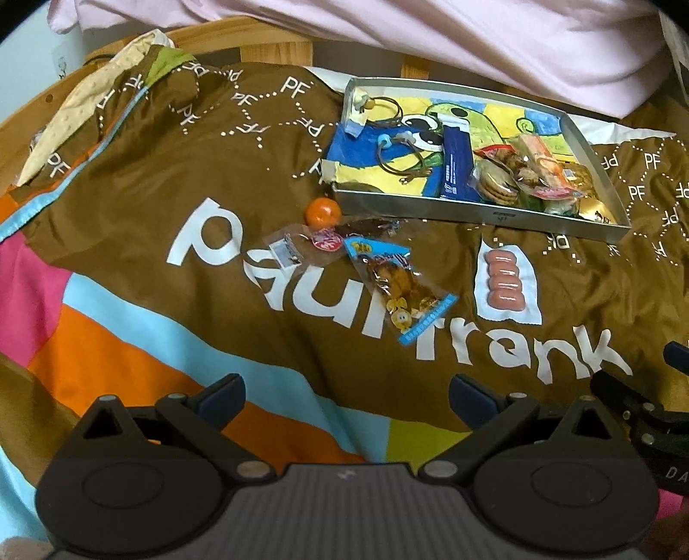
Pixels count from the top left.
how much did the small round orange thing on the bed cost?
can't tell from a photo
Looking at this photo, what's the depth of the point at 329,240?
Depth: 263 millimetres.
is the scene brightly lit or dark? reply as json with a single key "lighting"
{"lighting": "bright"}
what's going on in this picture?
a gripper's black fingers are in front of a brown paul frank cover with colourful stripes, where packaged snacks, a small orange fruit-like ball and an open box of assorted items are lying.
